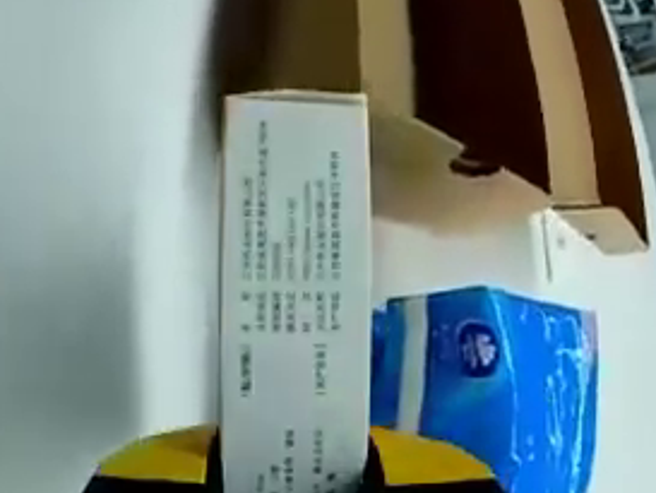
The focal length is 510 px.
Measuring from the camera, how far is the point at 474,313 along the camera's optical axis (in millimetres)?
163

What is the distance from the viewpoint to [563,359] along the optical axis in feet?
0.597

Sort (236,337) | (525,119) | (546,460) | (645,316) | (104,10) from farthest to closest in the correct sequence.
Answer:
(645,316) → (525,119) → (104,10) → (546,460) → (236,337)

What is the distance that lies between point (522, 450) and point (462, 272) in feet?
0.698

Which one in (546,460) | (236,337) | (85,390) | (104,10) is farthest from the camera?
(104,10)

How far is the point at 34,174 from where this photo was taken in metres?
0.184

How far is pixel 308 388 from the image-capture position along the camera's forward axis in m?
0.095

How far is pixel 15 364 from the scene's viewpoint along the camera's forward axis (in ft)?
0.552

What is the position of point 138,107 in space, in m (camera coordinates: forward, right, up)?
(0.220, -0.088, 0.065)

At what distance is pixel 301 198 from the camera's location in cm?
9.7

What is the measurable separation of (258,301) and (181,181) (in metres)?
0.152

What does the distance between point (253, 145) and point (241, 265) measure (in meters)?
0.023

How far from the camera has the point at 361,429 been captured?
0.098 metres

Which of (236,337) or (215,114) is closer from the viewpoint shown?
(236,337)

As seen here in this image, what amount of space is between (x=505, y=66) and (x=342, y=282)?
0.275m

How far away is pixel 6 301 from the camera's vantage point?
0.557 ft

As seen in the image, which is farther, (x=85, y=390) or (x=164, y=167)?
(x=164, y=167)

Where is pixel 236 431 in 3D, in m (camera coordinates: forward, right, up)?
(0.092, -0.017, -0.036)

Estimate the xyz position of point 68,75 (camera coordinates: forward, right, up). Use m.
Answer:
(0.198, -0.116, 0.077)

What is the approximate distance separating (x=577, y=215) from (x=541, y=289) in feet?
0.569

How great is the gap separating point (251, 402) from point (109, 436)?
13.2 cm

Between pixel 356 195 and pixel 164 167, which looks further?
pixel 164 167

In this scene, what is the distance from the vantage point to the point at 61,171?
7.56 inches
